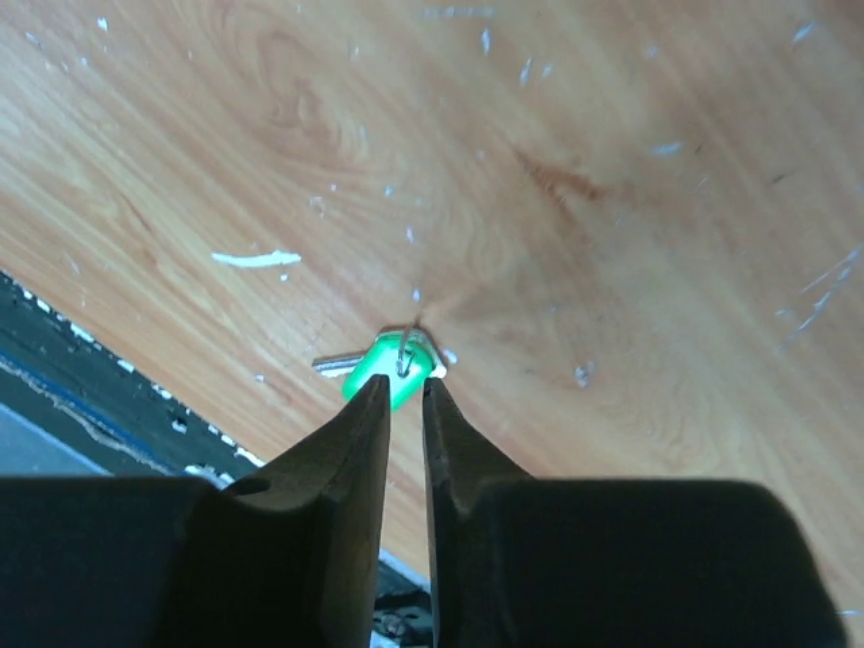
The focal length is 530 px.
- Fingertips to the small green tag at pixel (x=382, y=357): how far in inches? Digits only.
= 1.2
